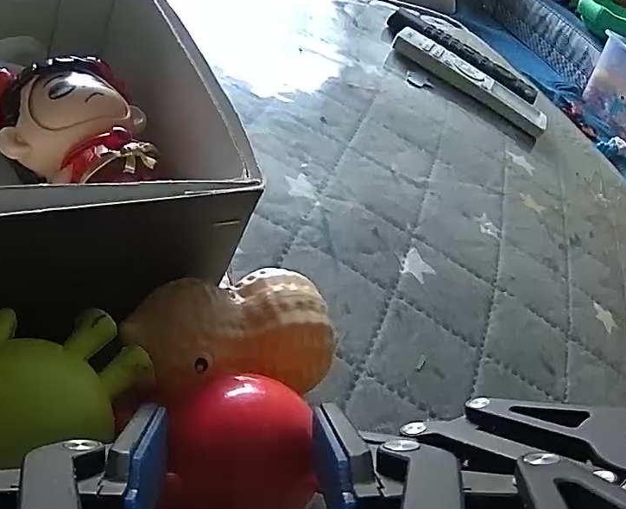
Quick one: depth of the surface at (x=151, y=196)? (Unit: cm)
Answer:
18 cm
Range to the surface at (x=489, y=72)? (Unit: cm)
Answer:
58 cm
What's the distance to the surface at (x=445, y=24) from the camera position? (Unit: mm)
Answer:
694 mm
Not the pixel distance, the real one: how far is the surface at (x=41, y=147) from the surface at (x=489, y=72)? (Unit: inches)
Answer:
18 in
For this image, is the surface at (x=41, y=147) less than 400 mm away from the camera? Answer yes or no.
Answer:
yes
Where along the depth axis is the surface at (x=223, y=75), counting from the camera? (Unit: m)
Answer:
0.39 m
